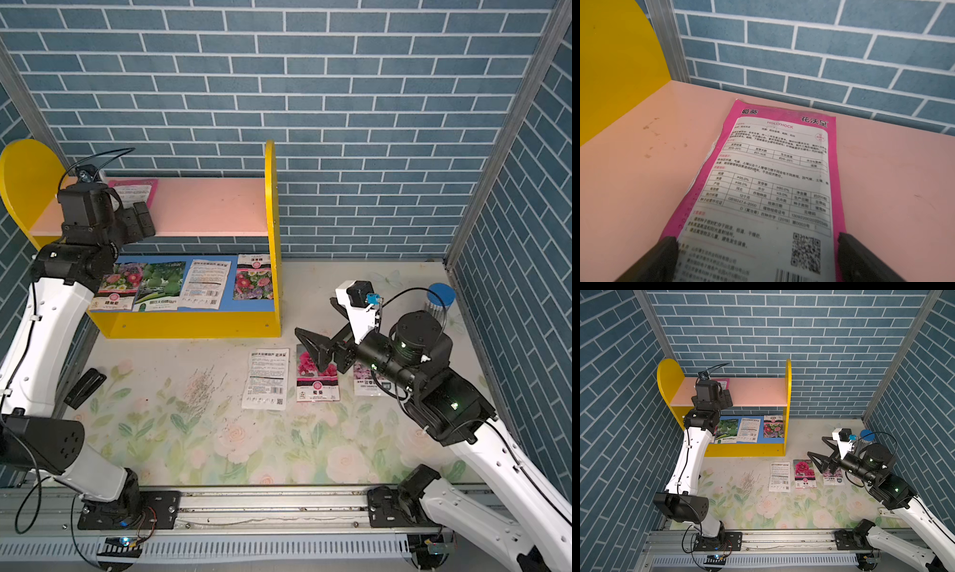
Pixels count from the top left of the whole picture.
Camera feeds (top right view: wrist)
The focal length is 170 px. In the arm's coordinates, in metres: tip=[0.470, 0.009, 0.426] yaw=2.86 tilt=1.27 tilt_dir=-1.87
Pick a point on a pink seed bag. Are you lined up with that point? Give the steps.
Pink seed bag: pixel (771, 178)
Where the gripper would land if lowered vertically: (756, 241)
Gap right in the picture ≈ 0.013 m
Gap up in the picture ≈ 0.042 m
Picture right, in the arm's axes = (cos(yaw), sin(yaw)) = (cos(2.86), sin(2.86)) = (-0.961, 0.278)
Picture up, in the arm's axes = (-sin(yaw), cos(yaw)) = (-0.278, -0.961)
Move = gap right × picture right + gap up × picture up = 0.013 × (-0.961, 0.278) + 0.042 × (-0.278, -0.961) = (-0.024, -0.037) m
New position = tip + move = (0.470, 0.009) + (-0.024, -0.037) = (0.446, -0.028) m
Distance to move = √((-0.024)² + (-0.037)²) = 0.044 m
Lined up (within 0.02 m)? 0.044 ≥ 0.02, so no
